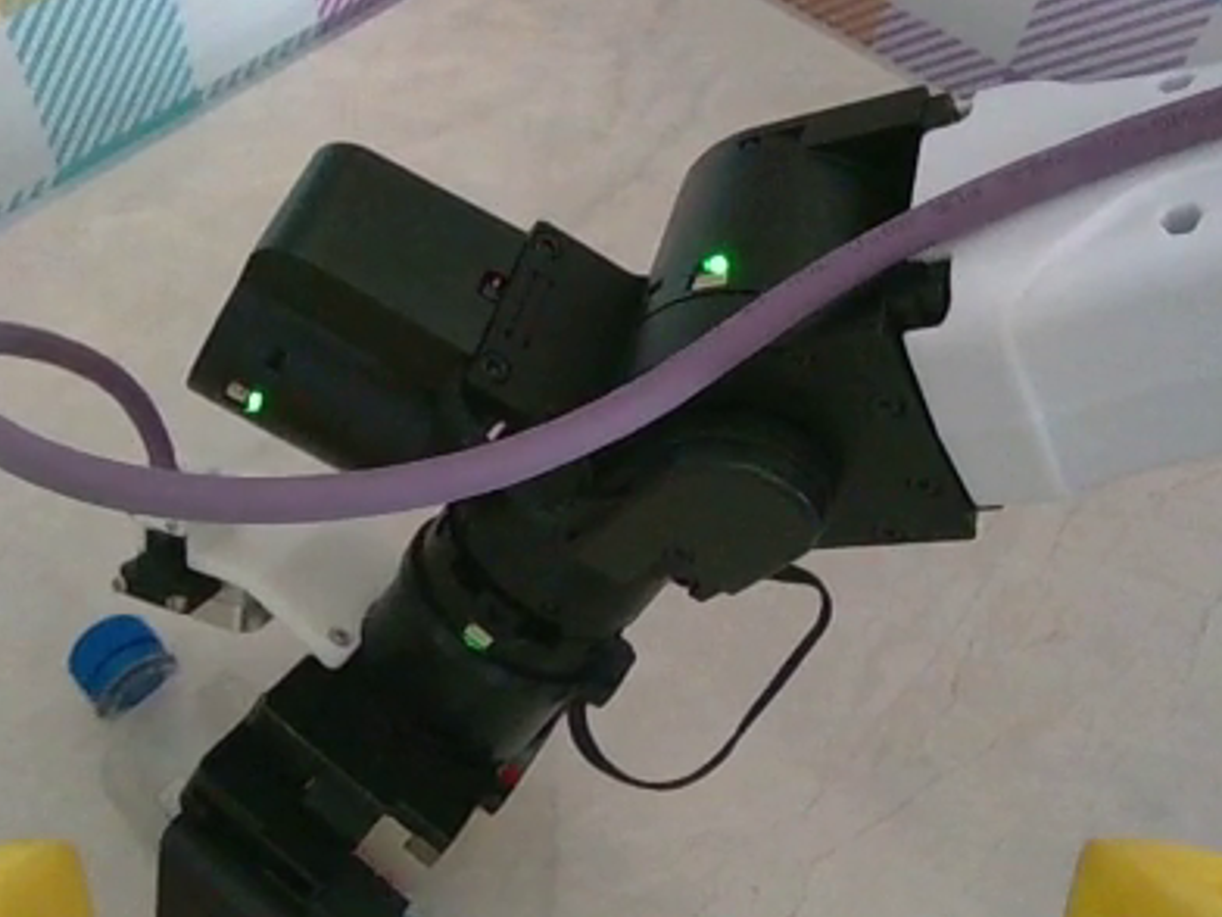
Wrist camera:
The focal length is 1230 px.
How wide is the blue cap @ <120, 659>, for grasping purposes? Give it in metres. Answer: around 0.032 metres
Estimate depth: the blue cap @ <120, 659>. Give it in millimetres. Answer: around 435 millimetres
